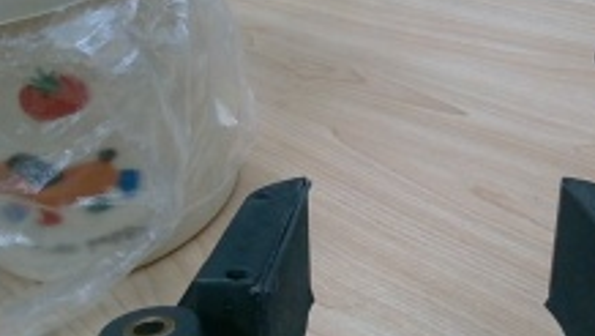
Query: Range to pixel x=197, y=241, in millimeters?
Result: approximately 287 millimeters
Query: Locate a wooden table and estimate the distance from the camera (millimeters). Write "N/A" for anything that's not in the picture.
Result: x=462, y=132, 314 millimeters
